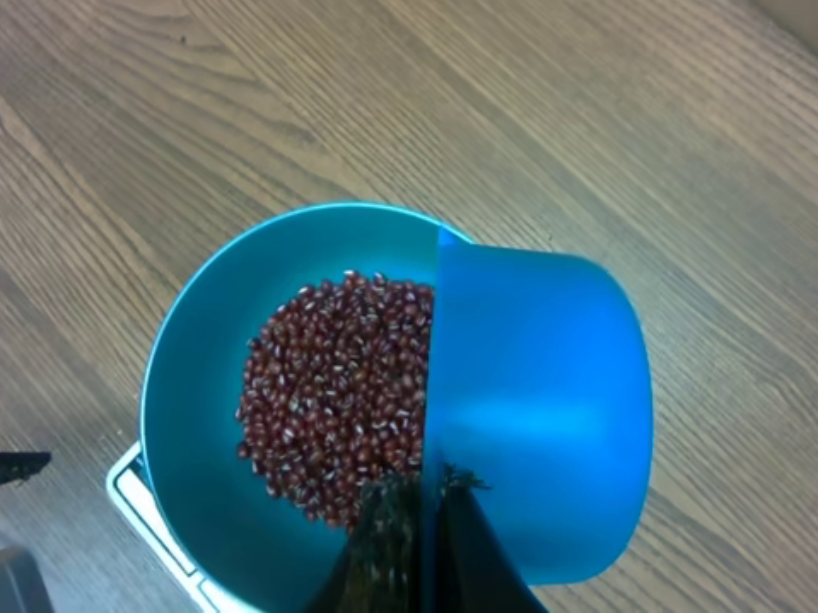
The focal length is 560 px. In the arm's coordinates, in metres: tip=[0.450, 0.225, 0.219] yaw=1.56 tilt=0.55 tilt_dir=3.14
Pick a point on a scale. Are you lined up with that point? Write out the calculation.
Scale: pixel (125, 484)
Where the gripper would land: (440, 413)
Gap right in the picture ≈ -0.172 m
Gap up in the picture ≈ -0.039 m
Picture right, in the arm's axes = (cos(yaw), sin(yaw)) = (cos(1.56), sin(1.56)) = (0.011, 1.000)
Picture up, in the arm's axes = (-sin(yaw), cos(yaw)) = (-1.000, 0.011)
Move = gap right · picture right + gap up · picture up = -0.172 · (0.011, 1.000) + (-0.039) · (-1.000, 0.011) = (0.037, -0.172) m
Target = tip + move = (0.450, 0.225) + (0.037, -0.172) = (0.487, 0.053) m
Length of the move = √(0.037² + (-0.172)²) = 0.176 m
Lined up (within 0.02 m)? 0.176 ≥ 0.02, so no
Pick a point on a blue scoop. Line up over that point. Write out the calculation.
Blue scoop: pixel (538, 381)
Where the gripper would land: (440, 413)
Gap right in the picture ≈ 0.018 m
Gap up in the picture ≈ 0.022 m
Picture right, in the arm's axes = (cos(yaw), sin(yaw)) = (cos(1.56), sin(1.56)) = (0.011, 1.000)
Picture up, in the arm's axes = (-sin(yaw), cos(yaw)) = (-1.000, 0.011)
Move = gap right · picture right + gap up · picture up = 0.018 · (0.011, 1.000) + 0.022 · (-1.000, 0.011) = (-0.022, 0.018) m
Target = tip + move = (0.450, 0.225) + (-0.022, 0.018) = (0.428, 0.243) m
Length of the move = √((-0.022)² + 0.018²) = 0.028 m
Lined up to begin with (within 0.02 m)? 0.028 ≥ 0.02, so no
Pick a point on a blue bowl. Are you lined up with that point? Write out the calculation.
Blue bowl: pixel (265, 552)
Where the gripper would land: (440, 413)
Gap right in the picture ≈ -0.075 m
Gap up in the picture ≈ -0.055 m
Picture right, in the arm's axes = (cos(yaw), sin(yaw)) = (cos(1.56), sin(1.56)) = (0.011, 1.000)
Picture up, in the arm's axes = (-sin(yaw), cos(yaw)) = (-1.000, 0.011)
Move = gap right · picture right + gap up · picture up = -0.075 · (0.011, 1.000) + (-0.055) · (-1.000, 0.011) = (0.054, -0.076) m
Target = tip + move = (0.450, 0.225) + (0.054, -0.076) = (0.504, 0.149) m
Length of the move = √(0.054² + (-0.076)²) = 0.093 m
Lined up (within 0.02 m)? 0.093 ≥ 0.02, so no
